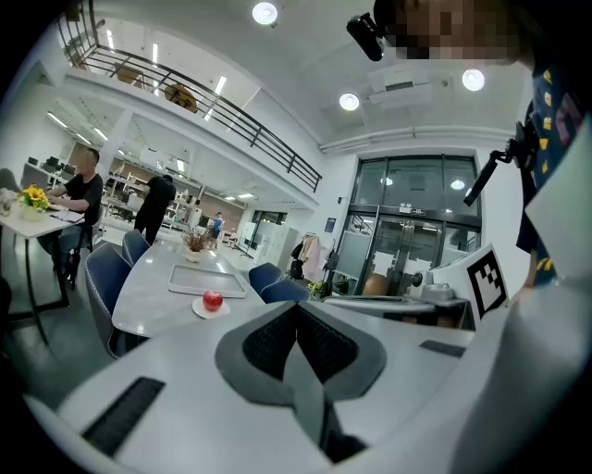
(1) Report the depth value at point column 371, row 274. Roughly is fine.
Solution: The depth of point column 371, row 274 is 314 centimetres.
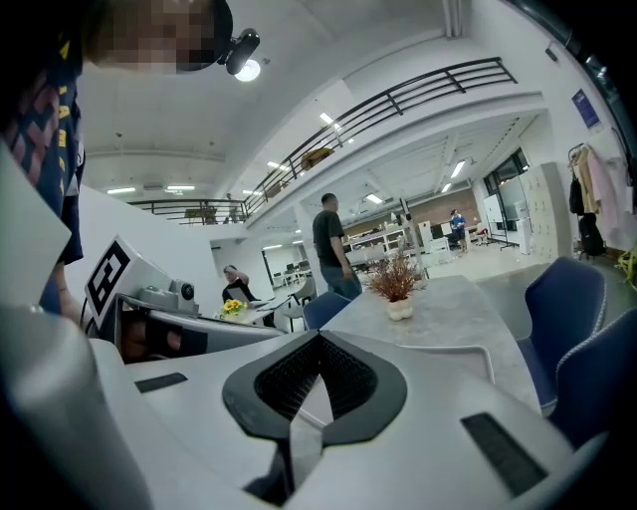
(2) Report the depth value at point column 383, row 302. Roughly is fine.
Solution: The depth of point column 383, row 302 is 73 centimetres.
